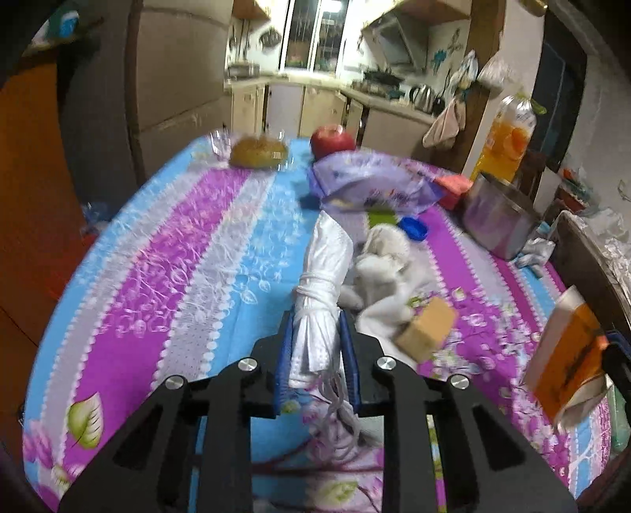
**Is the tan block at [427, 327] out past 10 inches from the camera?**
no

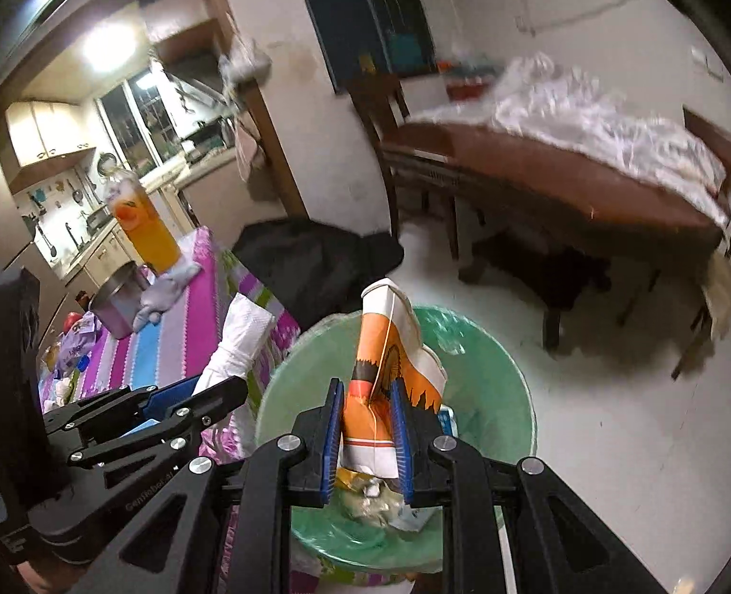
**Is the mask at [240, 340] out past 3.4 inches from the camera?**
yes

